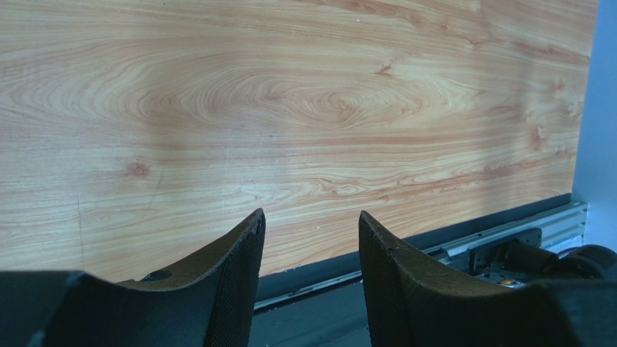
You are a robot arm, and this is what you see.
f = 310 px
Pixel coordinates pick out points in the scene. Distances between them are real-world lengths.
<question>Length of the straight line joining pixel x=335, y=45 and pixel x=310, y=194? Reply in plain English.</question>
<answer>Somewhere around 6.0 in.</answer>
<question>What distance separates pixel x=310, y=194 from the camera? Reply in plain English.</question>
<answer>Roughly 12.7 in from the viewpoint.</answer>
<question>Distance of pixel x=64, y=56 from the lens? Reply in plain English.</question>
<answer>It's roughly 8.2 in from the lens.</answer>
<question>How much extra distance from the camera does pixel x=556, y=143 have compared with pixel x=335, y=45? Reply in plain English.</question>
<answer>Pixel x=556, y=143 is 10.1 in farther back.</answer>
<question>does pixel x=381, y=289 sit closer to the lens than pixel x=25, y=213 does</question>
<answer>Yes.</answer>
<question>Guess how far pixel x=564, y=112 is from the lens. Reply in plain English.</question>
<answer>22.1 in, roughly.</answer>
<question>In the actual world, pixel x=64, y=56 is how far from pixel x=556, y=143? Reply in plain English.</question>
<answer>I'd say 28.0 in.</answer>
